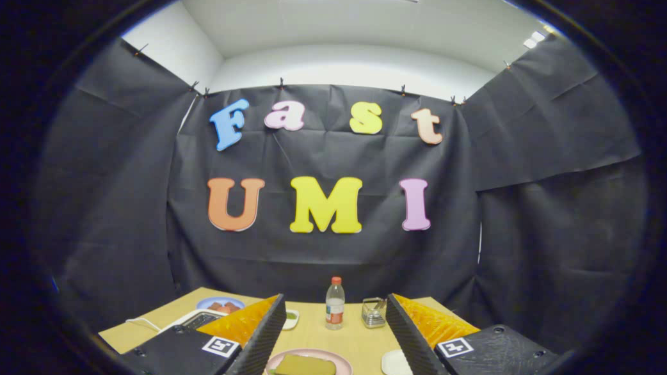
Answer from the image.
**Judging by depth only, is the small metal holder at pixel 373,313 nearer to the viewer than the white toaster at pixel 194,320?**
No.

**Find how much deeper point 453,306 is than the little white dish at pixel 291,322 in this image.**
0.309 m.

**depth from camera for point 421,228**
1.008 m.

**How far does the camera sit from point 382,187?**
1.063 m.

**What depth does the camera see point 369,285 at?**
0.932 m.

